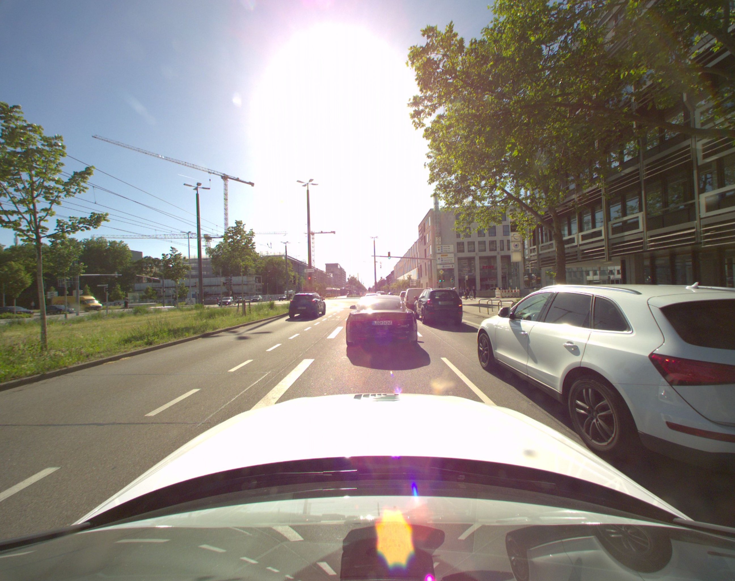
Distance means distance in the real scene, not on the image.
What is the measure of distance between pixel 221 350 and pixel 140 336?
11.4 feet

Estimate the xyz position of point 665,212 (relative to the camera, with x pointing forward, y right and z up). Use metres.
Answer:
(15.66, 16.70, 4.28)

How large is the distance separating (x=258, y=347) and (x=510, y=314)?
21.5ft

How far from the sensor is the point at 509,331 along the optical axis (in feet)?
14.4

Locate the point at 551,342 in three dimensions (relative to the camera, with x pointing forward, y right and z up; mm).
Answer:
(3300, 2149, -634)

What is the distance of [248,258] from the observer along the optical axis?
1675cm

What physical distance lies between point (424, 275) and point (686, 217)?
63.1m

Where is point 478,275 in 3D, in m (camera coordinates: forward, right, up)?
(65.68, 25.21, 3.05)

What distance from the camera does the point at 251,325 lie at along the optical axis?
13288 mm

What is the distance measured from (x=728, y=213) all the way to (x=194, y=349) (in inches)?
852

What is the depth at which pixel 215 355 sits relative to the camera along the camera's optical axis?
6972 mm

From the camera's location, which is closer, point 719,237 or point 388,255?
point 719,237

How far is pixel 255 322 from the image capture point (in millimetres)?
14137

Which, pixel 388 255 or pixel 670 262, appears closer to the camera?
pixel 670 262

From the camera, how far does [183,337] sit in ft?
30.7

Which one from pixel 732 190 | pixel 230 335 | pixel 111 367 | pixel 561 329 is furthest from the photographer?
pixel 732 190

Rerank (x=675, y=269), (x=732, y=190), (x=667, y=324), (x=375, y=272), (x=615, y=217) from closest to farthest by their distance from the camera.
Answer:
(x=667, y=324), (x=732, y=190), (x=675, y=269), (x=615, y=217), (x=375, y=272)

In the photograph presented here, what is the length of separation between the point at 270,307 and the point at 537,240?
2440 centimetres

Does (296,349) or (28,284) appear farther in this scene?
(28,284)

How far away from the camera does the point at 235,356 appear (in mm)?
6849

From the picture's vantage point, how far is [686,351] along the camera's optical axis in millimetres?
2042

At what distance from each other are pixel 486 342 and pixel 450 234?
64.6 metres

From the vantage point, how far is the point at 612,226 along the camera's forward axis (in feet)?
67.8
